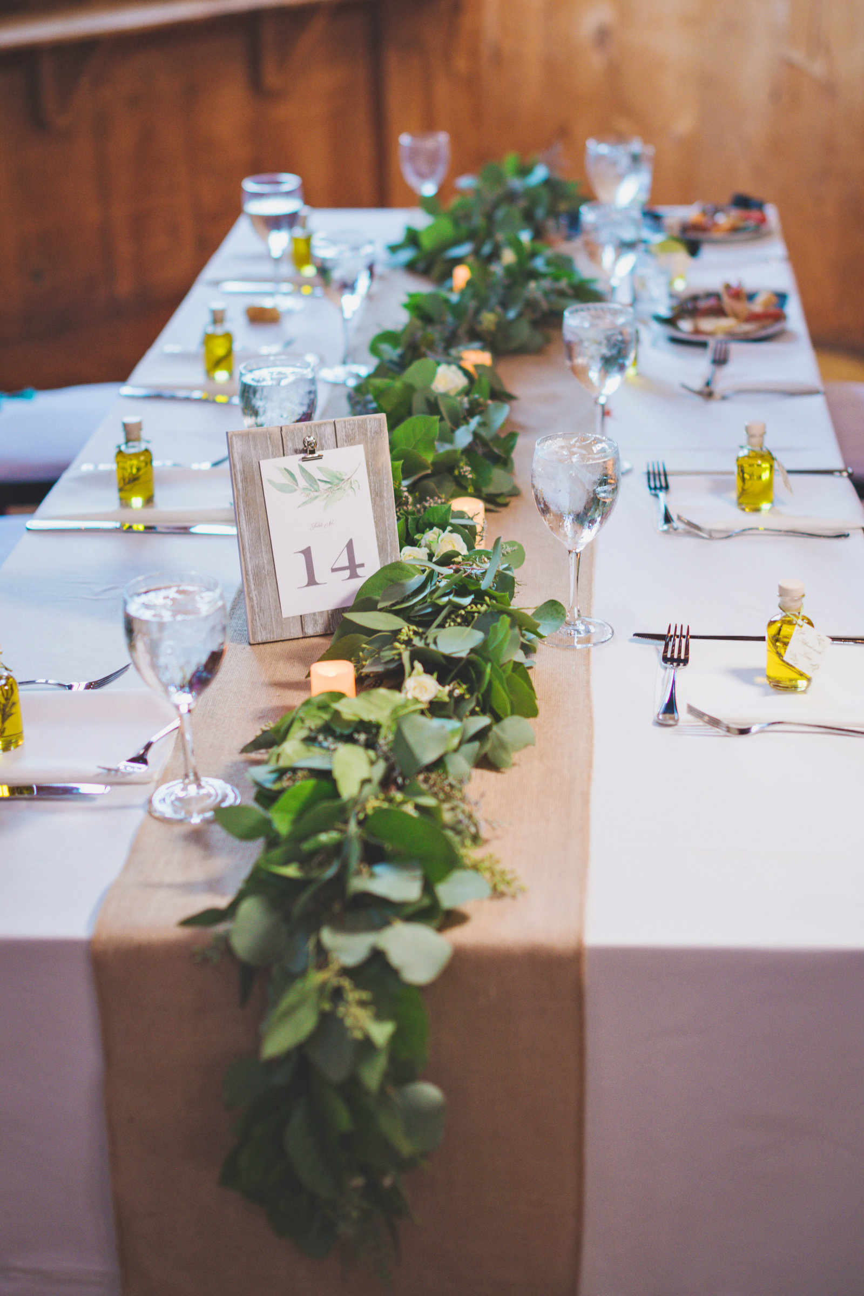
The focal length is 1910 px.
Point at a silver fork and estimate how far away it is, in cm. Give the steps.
Location: (758, 532)
Opposite edges: (677, 520), (848, 537)
Span in pixels = √((848 − 677)² + (537 − 520)²) = 172 px
Real span ≈ 17.7 cm
Depth = focal length × real span / span in pixels = 1910 × 17.7 / 172 = 196.6 cm
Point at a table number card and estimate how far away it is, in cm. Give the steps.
Location: (311, 520)
Opposite edges: (285, 636), (332, 422)
Span in pixels = √((332 − 285)² + (636 − 422)²) = 219 px
Real span ≈ 20.1 cm
Depth = focal length × real span / span in pixels = 1910 × 20.1 / 219 = 175.3 cm
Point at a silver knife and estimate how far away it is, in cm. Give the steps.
Location: (130, 528)
Opposite edges: (26, 525), (236, 530)
Span in pixels = √((236 − 26)² + (530 − 525)²) = 210 px
Real span ≈ 22.2 cm
Depth = focal length × real span / span in pixels = 1910 × 22.2 / 210 = 201.9 cm
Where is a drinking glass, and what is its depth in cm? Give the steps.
Location: (180, 673)
Opposite edges: (170, 572), (193, 821)
Span in pixels = √((193 − 170)² + (821 − 572)²) = 250 px
Real span ≈ 19.3 cm
Depth = focal length × real span / span in pixels = 1910 × 19.3 / 250 = 147.5 cm
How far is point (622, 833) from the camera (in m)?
1.52
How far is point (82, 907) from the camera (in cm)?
145.4
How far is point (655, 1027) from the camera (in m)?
1.44
